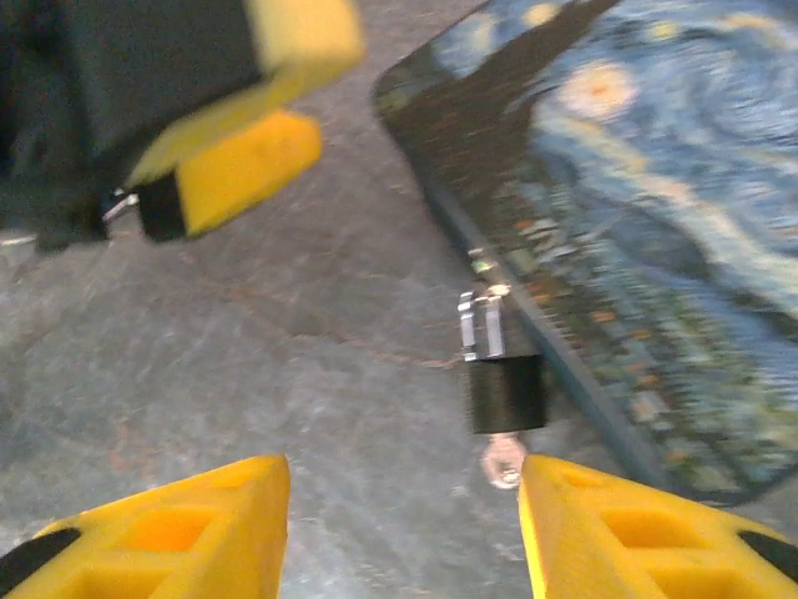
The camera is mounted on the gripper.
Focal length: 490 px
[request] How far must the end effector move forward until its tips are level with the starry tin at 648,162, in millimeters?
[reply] 76 mm
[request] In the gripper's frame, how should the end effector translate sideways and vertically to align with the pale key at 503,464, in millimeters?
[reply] Right: 39 mm, down: 73 mm
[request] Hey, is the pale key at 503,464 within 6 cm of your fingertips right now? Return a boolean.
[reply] False
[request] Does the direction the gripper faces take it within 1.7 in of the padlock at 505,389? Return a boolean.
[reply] False
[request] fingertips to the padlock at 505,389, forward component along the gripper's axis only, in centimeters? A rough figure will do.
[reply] 8 cm
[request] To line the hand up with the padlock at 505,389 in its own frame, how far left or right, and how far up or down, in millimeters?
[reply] Right: 38 mm, down: 41 mm
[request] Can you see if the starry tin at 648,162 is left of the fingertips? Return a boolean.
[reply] False
